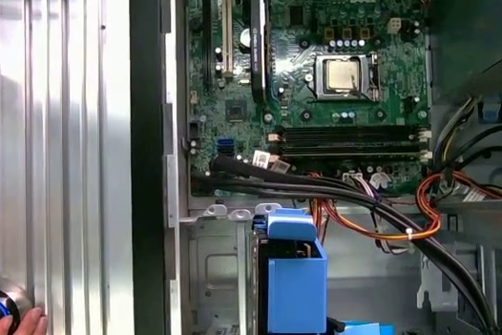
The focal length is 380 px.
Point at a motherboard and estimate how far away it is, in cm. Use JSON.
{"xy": [307, 56], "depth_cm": 38.4}
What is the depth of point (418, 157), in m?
0.37
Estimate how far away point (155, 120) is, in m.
0.22
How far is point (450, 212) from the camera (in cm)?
34.2
